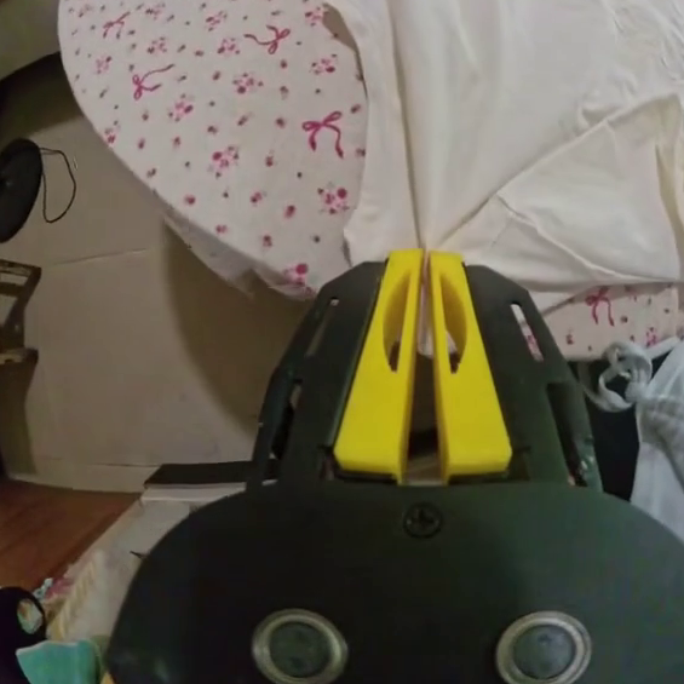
Point 449,200: less than 7 centimetres from camera? No
Okay, point 494,402 versus point 369,243: which one's closer to the camera? Point 494,402
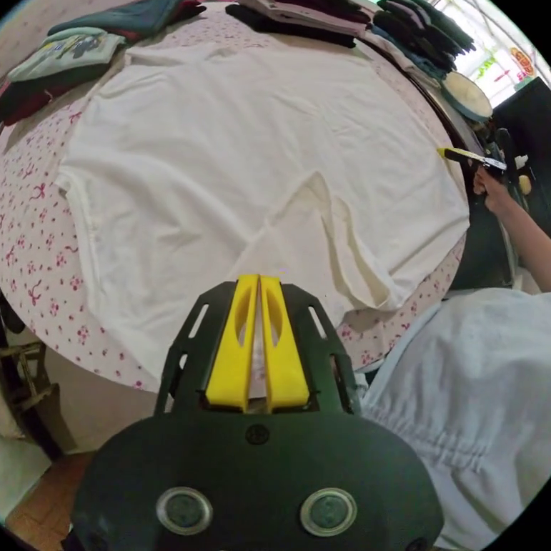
Point 347,231: less than 30 centimetres from camera? Yes
Okay, point 398,306 versus point 116,303: which one's closer to the camera? Point 116,303
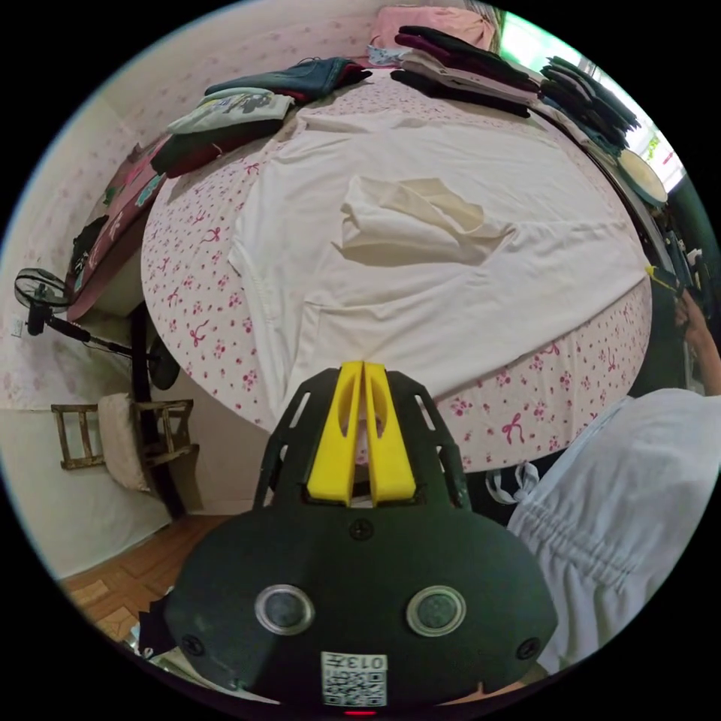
Point 546,409: less than 30 centimetres from camera? Yes
Okay, point 198,391 versus point 413,520: which one's closer to the camera? Point 413,520
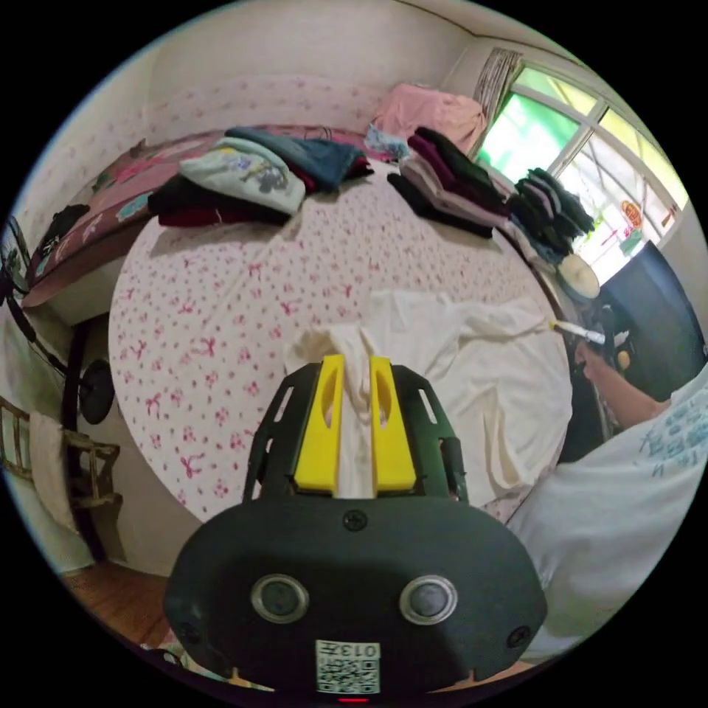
Point 382,481: less than 10 centimetres from camera? Yes
Okay, point 498,467 versus point 233,417: which one's closer to the camera? Point 233,417
